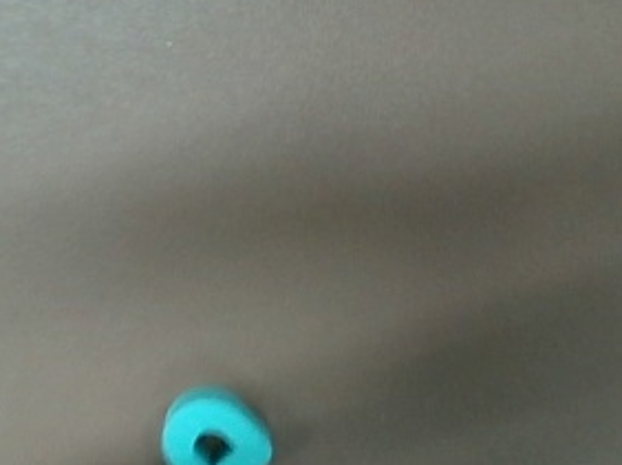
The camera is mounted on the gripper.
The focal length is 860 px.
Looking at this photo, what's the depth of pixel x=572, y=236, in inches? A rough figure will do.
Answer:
Approx. 8 inches
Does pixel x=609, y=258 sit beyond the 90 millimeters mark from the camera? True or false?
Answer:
True
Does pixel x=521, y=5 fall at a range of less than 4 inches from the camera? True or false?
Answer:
False
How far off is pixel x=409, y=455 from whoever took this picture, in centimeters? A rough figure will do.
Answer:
Approx. 22 centimeters
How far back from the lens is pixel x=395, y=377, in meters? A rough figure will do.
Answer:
Approx. 0.21 meters
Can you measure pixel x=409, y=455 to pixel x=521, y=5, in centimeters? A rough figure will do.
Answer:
Approx. 11 centimeters
